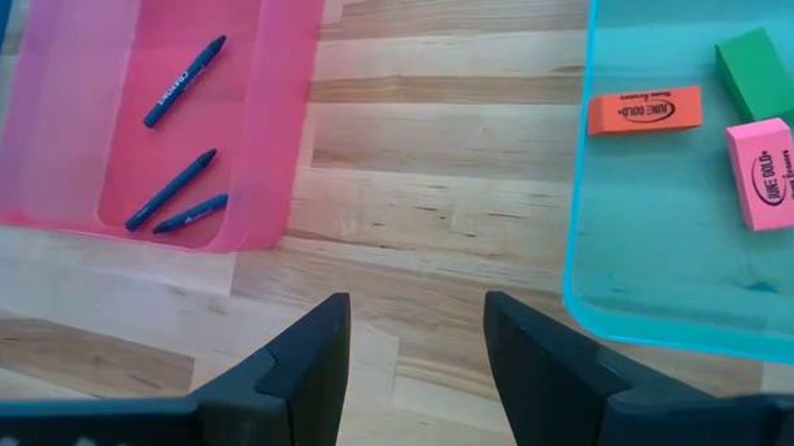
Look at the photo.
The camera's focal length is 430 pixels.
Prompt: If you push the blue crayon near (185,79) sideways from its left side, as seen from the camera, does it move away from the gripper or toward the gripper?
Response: Toward the gripper

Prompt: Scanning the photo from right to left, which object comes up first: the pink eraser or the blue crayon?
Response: The pink eraser

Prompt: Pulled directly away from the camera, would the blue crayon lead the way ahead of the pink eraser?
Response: Yes

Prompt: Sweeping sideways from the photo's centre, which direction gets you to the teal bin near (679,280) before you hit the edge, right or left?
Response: Right

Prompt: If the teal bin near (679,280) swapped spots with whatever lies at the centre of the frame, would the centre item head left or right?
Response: Right

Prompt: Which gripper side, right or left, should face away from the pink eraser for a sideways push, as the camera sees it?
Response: Left

